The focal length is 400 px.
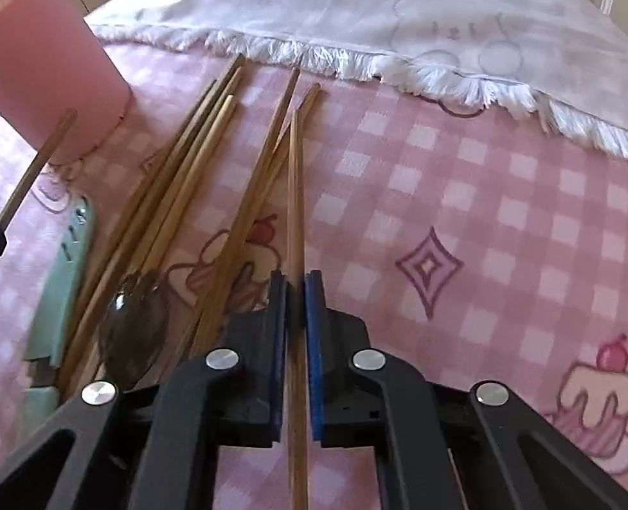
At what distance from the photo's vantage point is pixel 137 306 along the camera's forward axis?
15.7 cm

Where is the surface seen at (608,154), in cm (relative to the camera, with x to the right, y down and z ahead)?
(13.9, -3.9, 14.4)

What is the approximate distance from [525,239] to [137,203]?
6.97 inches

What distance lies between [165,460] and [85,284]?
0.15m

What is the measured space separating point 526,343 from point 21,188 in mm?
240

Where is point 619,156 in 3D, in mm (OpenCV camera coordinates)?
(145, -38, 142)

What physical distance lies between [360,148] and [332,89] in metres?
0.04

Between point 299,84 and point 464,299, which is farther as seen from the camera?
point 299,84

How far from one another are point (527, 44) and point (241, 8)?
0.637 feet

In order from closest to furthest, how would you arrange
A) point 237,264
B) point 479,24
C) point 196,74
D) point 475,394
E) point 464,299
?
1. point 475,394
2. point 464,299
3. point 237,264
4. point 479,24
5. point 196,74

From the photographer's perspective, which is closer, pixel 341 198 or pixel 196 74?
pixel 341 198

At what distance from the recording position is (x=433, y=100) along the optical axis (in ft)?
0.58

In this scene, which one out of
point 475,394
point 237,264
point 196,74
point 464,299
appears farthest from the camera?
point 196,74

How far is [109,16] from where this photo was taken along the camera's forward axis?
28.3cm

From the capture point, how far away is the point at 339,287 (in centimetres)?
15.1

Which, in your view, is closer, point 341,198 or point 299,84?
point 341,198

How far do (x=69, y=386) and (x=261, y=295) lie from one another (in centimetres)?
10.1

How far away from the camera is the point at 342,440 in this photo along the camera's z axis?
7.0 cm

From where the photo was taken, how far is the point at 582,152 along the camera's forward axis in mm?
149

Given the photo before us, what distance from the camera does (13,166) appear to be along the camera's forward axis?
0.748 ft

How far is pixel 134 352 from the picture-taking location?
14.8 centimetres

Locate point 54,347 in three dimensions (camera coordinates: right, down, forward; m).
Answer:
(-0.116, 0.048, 0.151)

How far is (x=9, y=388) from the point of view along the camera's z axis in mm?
157
